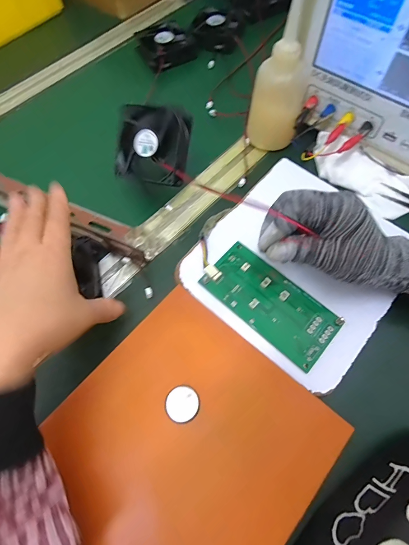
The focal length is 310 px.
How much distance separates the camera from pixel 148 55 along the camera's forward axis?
0.492m

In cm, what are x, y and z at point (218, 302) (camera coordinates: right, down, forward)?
(1.4, 3.1, 31.2)

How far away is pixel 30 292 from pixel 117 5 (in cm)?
58.7

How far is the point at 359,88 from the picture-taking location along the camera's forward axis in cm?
35.2

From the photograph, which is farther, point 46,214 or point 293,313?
point 293,313

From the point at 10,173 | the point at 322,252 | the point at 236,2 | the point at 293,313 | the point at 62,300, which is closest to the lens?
the point at 62,300

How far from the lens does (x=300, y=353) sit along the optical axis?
290 mm

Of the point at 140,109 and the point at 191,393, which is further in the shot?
the point at 140,109

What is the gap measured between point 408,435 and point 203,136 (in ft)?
1.499

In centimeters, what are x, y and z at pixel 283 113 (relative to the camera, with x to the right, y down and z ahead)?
(9.5, -19.0, 37.2)

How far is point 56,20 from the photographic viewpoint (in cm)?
58.2

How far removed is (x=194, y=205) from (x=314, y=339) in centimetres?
21.0

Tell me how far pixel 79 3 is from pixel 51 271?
0.617 meters

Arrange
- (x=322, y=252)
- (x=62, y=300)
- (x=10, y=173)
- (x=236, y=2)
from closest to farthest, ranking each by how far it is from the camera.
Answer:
(x=62, y=300) → (x=322, y=252) → (x=10, y=173) → (x=236, y=2)

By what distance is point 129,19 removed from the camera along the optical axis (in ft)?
1.870

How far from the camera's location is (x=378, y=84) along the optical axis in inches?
13.20

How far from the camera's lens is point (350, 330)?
0.987ft

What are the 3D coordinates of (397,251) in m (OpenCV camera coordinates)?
(0.169, -0.018, 0.272)

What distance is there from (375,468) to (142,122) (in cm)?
40.3

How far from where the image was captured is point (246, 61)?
493 millimetres

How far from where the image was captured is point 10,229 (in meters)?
0.270

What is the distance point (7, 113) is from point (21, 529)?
54.2cm

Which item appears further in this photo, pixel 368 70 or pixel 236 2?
pixel 236 2
